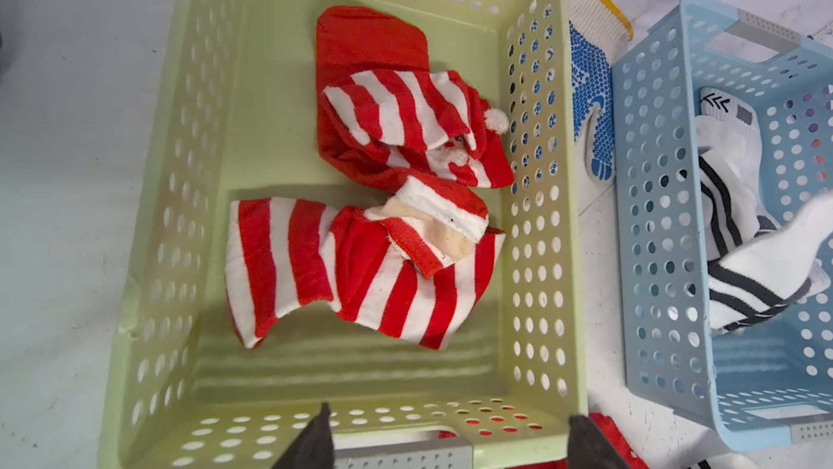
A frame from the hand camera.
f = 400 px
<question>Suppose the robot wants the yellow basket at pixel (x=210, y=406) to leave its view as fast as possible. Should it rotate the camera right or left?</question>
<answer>Right</answer>
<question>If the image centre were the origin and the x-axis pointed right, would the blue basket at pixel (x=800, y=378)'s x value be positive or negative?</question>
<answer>Positive</answer>
